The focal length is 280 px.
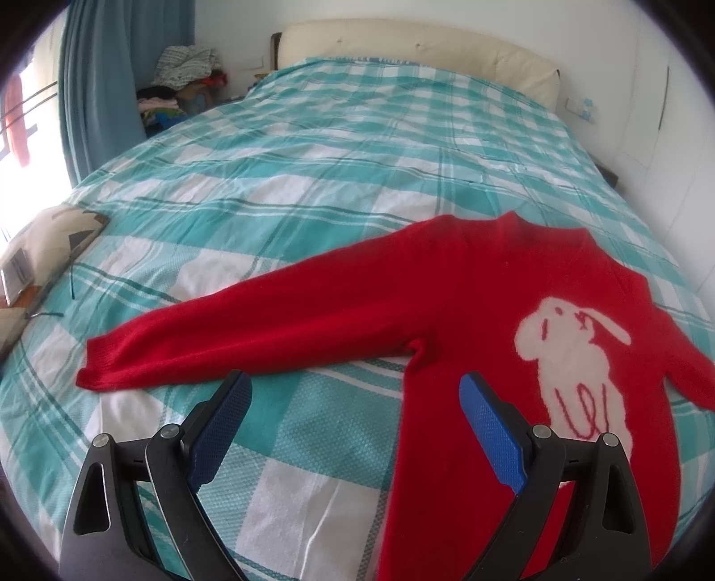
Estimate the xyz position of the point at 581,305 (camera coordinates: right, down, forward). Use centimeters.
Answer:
(25.6, 1.0, 23.4)

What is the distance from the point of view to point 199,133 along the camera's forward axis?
2.128 ft

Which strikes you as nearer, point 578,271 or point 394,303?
point 394,303

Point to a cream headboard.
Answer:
(425,49)

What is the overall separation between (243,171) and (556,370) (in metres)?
0.510

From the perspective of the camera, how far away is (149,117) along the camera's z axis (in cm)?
108.5

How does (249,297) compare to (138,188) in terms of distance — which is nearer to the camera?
(249,297)

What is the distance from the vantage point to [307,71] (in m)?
1.050

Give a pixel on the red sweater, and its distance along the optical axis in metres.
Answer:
(447, 295), 0.237 metres

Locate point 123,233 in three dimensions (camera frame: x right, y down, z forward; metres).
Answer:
(-0.364, -0.100, 0.313)

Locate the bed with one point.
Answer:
[358,148]

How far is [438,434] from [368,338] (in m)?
0.087

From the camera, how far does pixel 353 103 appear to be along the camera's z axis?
2.819 feet

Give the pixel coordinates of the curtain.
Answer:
(98, 90)

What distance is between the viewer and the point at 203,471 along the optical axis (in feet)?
0.207

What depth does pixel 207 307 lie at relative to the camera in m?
0.221

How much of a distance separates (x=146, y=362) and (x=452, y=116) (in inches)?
44.10

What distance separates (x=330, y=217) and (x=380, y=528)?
0.980 feet

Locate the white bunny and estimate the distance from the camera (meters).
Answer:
[577,358], 0.193 meters

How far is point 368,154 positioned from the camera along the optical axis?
46.2 cm

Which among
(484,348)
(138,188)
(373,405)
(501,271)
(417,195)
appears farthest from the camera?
(138,188)

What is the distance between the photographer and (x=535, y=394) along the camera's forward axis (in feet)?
0.575
